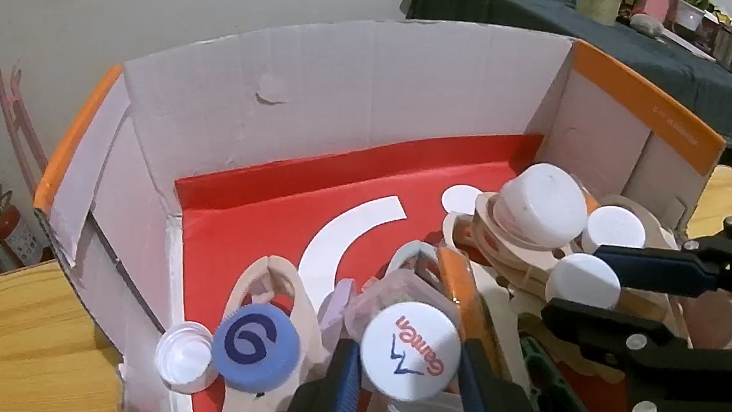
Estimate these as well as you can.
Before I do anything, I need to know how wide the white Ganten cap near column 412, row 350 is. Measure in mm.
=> That'd be about 30 millimetres.
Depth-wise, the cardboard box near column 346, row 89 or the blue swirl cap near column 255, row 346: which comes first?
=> The blue swirl cap, by the look of it.
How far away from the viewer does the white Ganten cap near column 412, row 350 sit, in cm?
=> About 11.5 centimetres from the camera.
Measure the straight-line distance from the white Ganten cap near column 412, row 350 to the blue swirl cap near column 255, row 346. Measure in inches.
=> Approximately 2.0 inches.
